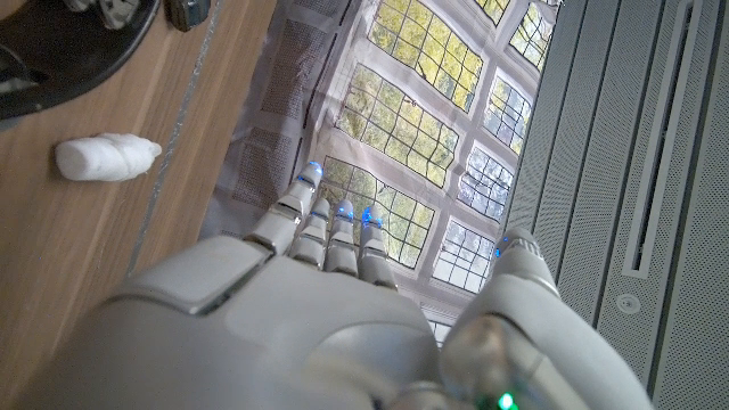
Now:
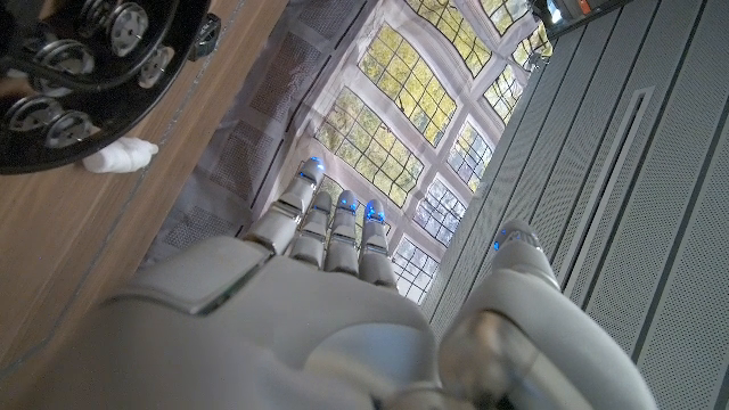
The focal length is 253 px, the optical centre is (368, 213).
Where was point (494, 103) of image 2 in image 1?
[523, 49]
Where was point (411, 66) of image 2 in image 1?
[426, 26]
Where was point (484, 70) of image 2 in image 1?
[506, 14]
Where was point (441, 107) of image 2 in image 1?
[466, 66]
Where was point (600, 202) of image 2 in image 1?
[665, 137]
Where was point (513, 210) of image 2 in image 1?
[555, 172]
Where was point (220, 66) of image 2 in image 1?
[221, 58]
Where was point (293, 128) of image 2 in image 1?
[310, 121]
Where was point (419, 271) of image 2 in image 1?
[474, 256]
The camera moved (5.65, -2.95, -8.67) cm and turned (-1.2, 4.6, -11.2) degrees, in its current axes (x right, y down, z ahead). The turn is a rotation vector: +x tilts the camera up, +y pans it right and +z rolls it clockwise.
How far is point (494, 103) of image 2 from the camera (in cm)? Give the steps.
Match in image 1: (523, 49)
Lens distortion: small, but non-square pixels can throw off triangulation
Depth by eye ≈ 94.9 cm
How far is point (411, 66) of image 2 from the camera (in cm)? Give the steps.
Match in image 1: (426, 26)
Lens distortion: small, but non-square pixels can throw off triangulation
Depth by eye ≈ 76.0 cm
